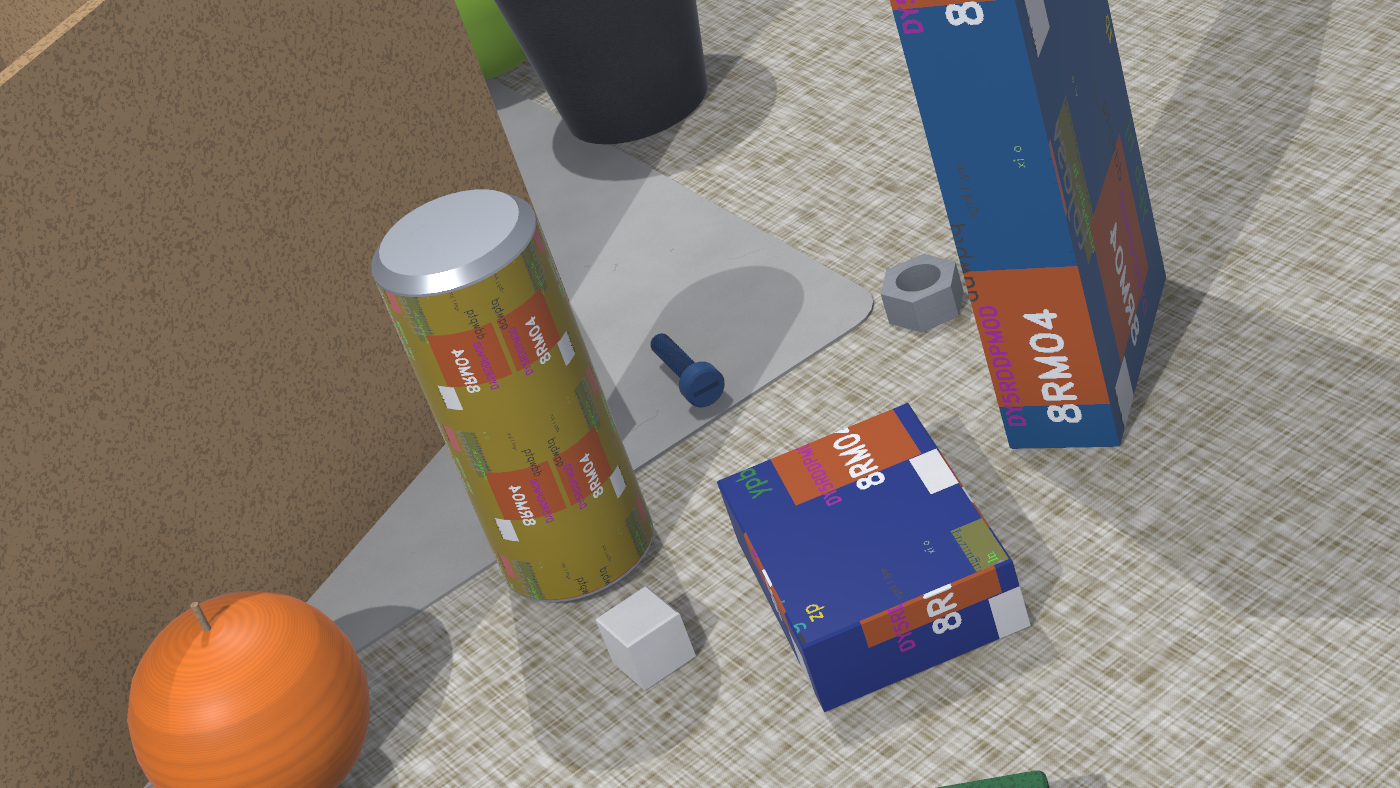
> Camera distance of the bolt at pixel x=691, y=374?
88.2 cm.
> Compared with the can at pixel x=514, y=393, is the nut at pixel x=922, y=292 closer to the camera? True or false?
False.
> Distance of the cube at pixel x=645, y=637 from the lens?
77.2 cm.
